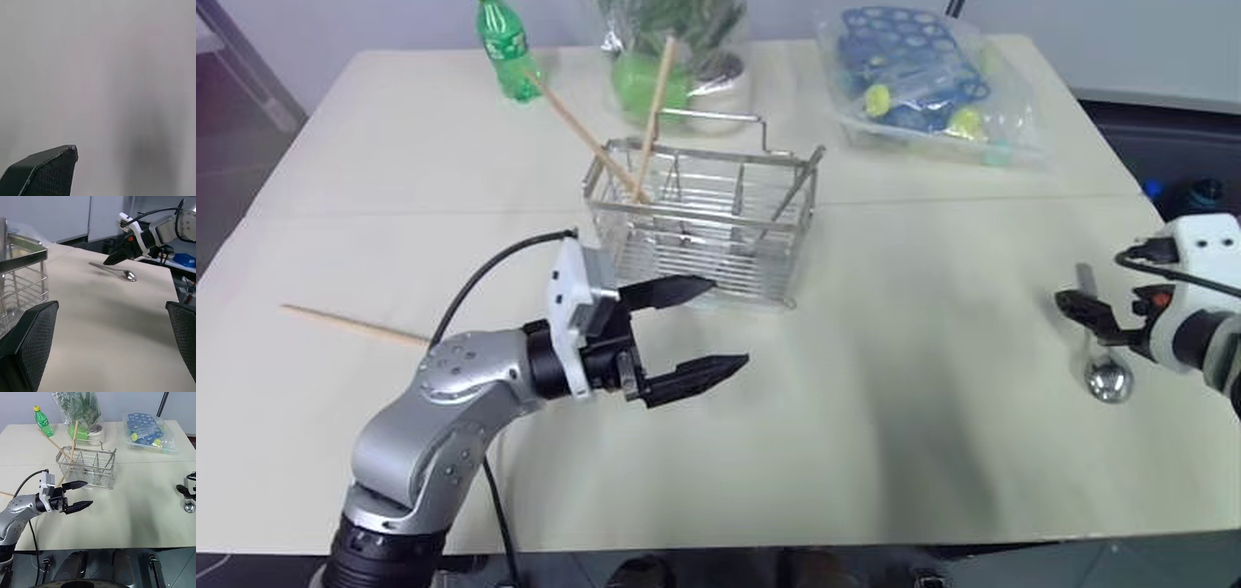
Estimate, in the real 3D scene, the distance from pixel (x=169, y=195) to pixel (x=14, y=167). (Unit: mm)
84 mm
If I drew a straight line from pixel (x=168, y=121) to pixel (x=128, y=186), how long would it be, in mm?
37 mm
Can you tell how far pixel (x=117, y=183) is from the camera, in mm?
143 mm
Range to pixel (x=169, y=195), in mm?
141 mm
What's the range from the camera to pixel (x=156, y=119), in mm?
159 mm
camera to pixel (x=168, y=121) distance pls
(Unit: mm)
158 mm
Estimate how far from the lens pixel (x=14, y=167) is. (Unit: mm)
77 mm
